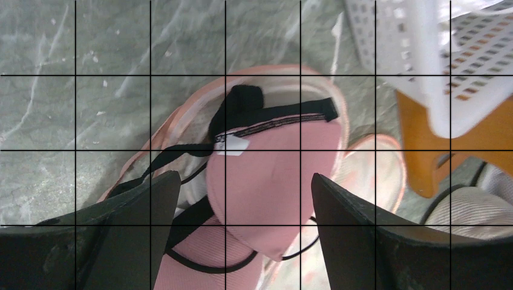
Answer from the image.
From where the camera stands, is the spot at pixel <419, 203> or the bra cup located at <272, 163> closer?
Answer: the bra cup located at <272, 163>
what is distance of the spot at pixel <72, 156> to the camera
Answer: 7.1 inches
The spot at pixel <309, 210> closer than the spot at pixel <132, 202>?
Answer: no
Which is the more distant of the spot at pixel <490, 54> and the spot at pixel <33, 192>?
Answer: the spot at pixel <490, 54>
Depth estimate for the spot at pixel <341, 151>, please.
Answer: 10.3 inches
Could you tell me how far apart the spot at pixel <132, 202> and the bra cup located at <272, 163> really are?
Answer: 5.3 inches
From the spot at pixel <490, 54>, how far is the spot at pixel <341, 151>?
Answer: 5.9 inches
